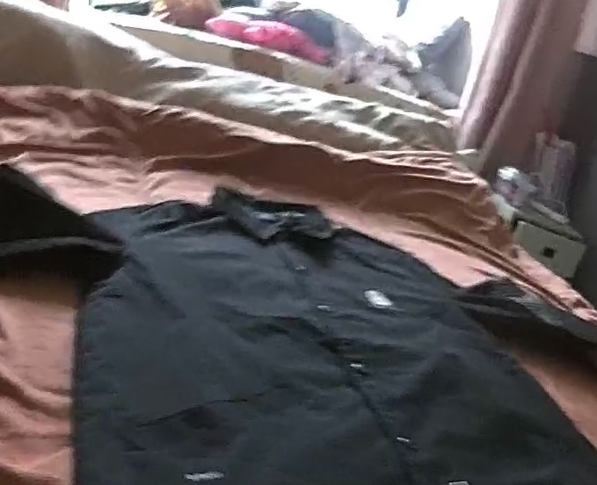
**Question:** At what distance from the camera does pixel 230,459 appear?
**Answer:** 32 centimeters.

**Question:** Which one is more distant from the lens: pixel 380,0 or pixel 56,210?
**Answer:** Pixel 380,0.

**Question:** Estimate the distance between the camera and pixel 128,187.
**Answer:** 80 centimeters.

**Question:** Depth estimate for pixel 280,47, please.
**Answer:** 193 centimeters.

**Question:** Please identify which of pixel 455,360 and pixel 315,223 is nearest the camera.
**Answer:** Pixel 455,360.

**Question:** How far is pixel 56,210 located from pixel 315,223?
**Answer:** 41 centimeters.

